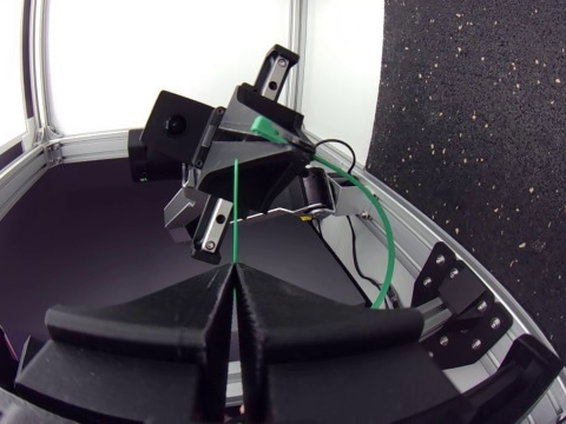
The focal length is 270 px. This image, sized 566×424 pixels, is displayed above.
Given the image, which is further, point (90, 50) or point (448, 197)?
point (90, 50)

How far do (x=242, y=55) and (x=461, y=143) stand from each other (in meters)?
0.615

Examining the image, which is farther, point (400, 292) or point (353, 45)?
point (353, 45)

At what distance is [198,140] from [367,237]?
42.9 centimetres

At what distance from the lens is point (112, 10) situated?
45.0 centimetres

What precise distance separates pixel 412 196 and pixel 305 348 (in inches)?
16.10

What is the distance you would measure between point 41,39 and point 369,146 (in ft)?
2.879

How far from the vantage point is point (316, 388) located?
36 mm

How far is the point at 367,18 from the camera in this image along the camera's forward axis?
1.329ft

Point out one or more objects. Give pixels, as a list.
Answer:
- curve [388,236]
- thin strap [235,224]

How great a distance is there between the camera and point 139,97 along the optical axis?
2.018 ft

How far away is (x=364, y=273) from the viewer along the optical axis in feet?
1.771

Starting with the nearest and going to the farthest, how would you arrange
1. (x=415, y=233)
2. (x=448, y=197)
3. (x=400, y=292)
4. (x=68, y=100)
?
(x=448, y=197) → (x=415, y=233) → (x=400, y=292) → (x=68, y=100)

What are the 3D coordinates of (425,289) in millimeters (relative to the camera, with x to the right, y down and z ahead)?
(203, 108, 328)

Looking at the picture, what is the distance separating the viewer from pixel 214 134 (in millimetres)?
173

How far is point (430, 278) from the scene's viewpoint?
320mm

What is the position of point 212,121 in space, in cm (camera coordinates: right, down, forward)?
(-4.8, -6.3, 17.4)

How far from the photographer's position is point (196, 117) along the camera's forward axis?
6.97 inches
